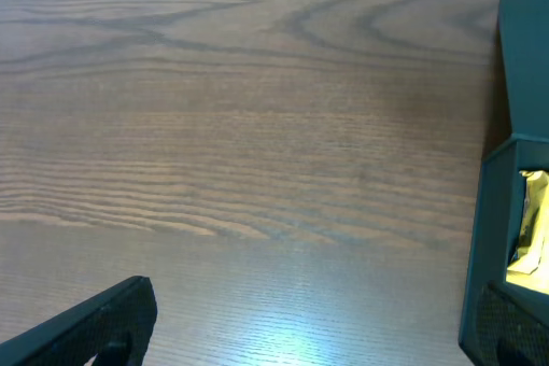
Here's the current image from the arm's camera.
left or right from the gripper to the long yellow packet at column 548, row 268 - right
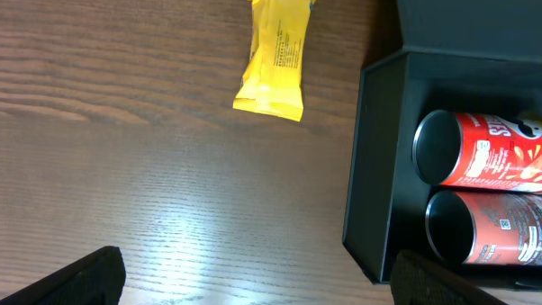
left or right from the gripper to the long yellow packet - right
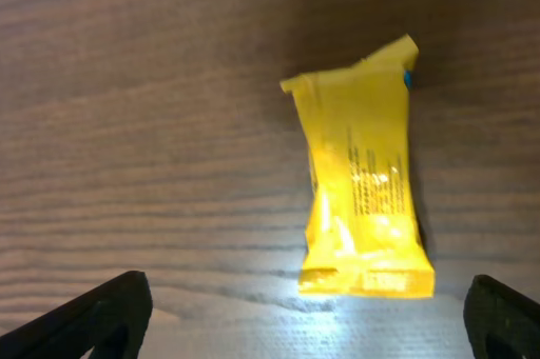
left or right from the gripper to the long yellow packet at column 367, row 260 - right
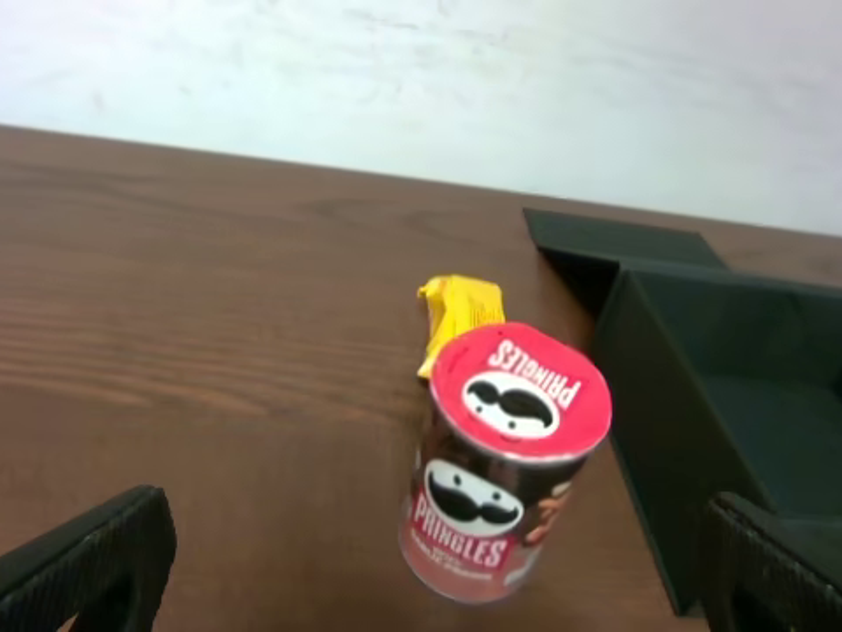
left or right from the gripper to the long yellow packet - right
